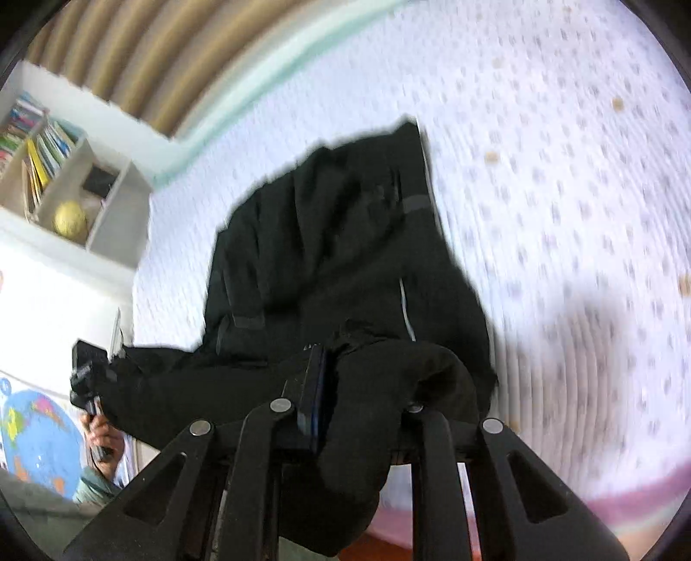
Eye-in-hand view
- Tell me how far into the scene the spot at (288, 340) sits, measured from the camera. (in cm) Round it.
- 34 cm
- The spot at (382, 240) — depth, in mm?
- 301 mm
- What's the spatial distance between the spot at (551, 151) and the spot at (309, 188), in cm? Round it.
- 33 cm
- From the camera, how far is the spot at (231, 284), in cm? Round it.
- 41 cm
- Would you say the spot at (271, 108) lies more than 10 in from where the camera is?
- yes
